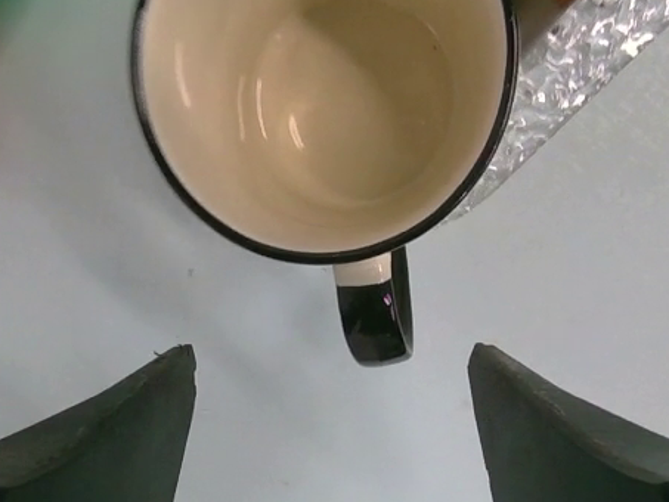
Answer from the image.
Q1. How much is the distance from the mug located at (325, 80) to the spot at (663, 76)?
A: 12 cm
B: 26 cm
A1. A

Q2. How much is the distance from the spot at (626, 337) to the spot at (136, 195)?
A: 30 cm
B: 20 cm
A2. B

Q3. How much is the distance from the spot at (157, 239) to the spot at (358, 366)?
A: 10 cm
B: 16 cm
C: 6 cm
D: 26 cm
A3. A

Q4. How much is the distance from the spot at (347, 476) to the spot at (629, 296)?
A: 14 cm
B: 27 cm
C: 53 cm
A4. A

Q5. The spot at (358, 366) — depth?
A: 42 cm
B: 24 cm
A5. B

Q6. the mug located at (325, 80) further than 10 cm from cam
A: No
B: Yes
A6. B

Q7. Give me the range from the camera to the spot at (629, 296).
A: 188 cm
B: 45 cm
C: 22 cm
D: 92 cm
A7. C

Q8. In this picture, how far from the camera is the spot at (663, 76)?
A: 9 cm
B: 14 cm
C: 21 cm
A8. C

